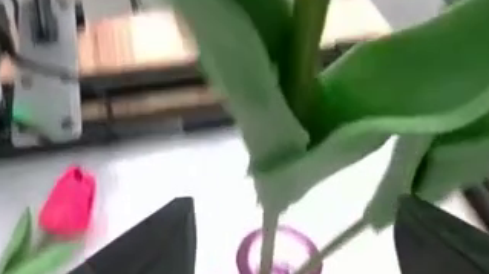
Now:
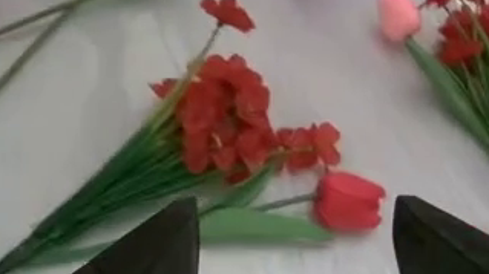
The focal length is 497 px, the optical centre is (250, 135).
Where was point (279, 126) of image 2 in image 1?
out of view
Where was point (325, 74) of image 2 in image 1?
out of view
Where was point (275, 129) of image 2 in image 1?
out of view
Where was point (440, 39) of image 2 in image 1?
out of view
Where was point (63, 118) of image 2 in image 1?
out of view
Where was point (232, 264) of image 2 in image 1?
out of view
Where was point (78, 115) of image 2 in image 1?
out of view
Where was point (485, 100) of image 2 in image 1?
out of view
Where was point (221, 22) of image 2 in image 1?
out of view
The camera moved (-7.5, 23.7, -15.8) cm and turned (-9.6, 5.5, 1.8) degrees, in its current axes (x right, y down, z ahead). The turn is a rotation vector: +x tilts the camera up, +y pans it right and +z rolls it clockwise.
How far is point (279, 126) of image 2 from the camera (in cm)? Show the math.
In image 1: out of view, so can't triangulate
Depth: about 36.9 cm
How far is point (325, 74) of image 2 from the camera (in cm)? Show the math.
In image 1: out of view, so can't triangulate
Depth: about 40.5 cm
